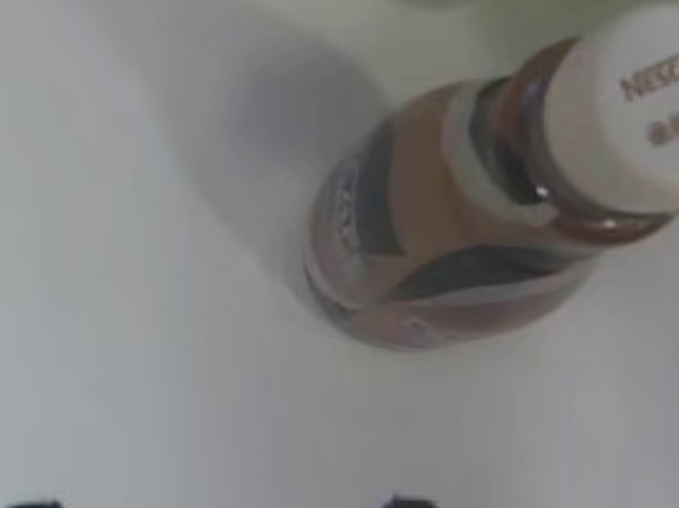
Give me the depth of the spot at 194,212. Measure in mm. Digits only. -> 353
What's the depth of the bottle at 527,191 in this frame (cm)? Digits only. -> 22.9
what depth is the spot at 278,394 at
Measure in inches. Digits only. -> 13.8
